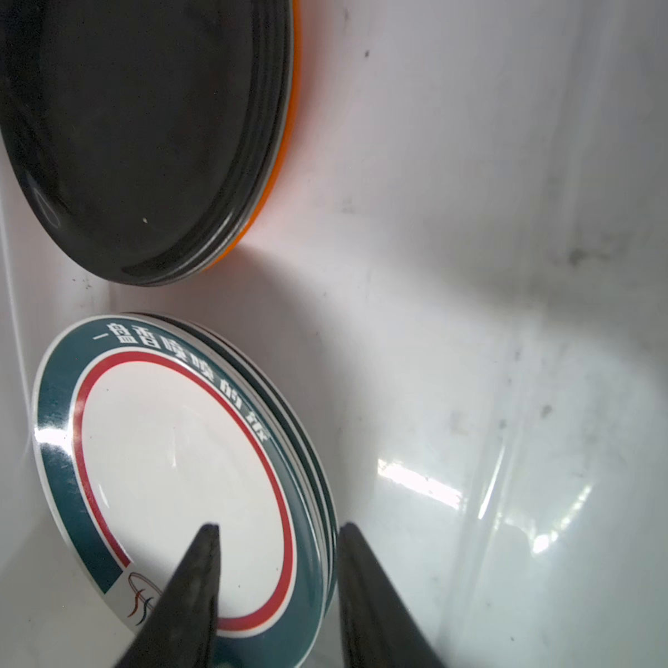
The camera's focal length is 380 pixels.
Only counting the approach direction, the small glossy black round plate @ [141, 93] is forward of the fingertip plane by 0.113 m.
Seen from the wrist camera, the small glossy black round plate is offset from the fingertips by 0.053 m left.
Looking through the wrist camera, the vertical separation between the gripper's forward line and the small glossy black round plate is 0.099 m up.
